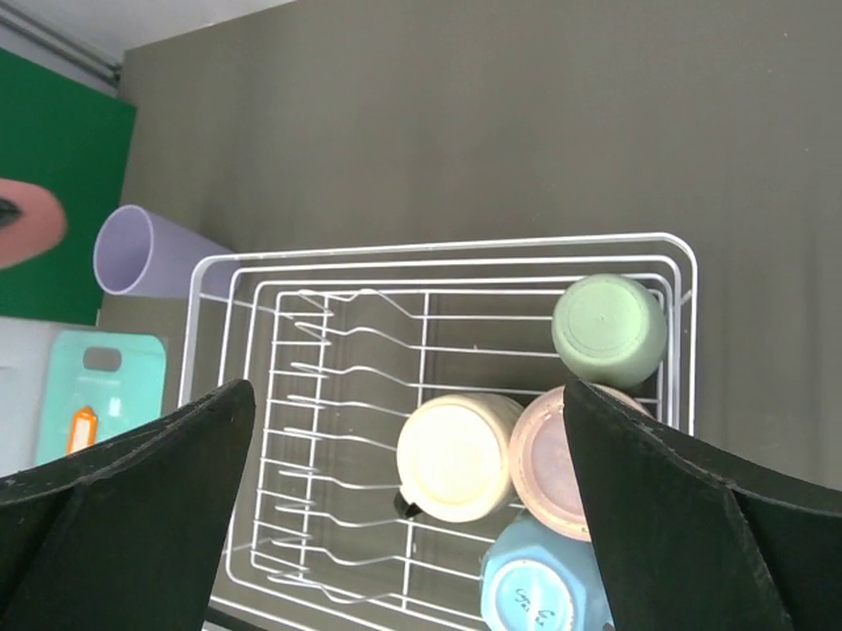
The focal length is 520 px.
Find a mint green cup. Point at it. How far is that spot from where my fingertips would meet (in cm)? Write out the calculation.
Where the fingertips would meet: pixel (408, 389), depth ≈ 14.9 cm
Mint green cup: pixel (609, 322), depth ≈ 29.2 cm
Forward = object depth - fingertip depth = 29.2 - 14.9 = 14.3 cm
Right of the fingertips ≈ 11.1 cm
Down from the fingertips ≈ -1.9 cm
Total distance = sqrt(forward^2 + right^2 + down^2) = sqrt(14.3^2 + 11.1^2 + (-1.9)^2) = 18.2 cm
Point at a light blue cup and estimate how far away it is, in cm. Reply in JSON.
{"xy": [542, 584], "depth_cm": 28.1}
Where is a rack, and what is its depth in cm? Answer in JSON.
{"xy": [346, 338], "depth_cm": 51.5}
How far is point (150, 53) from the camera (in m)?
0.729
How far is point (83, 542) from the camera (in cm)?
7.3
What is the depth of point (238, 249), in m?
0.599
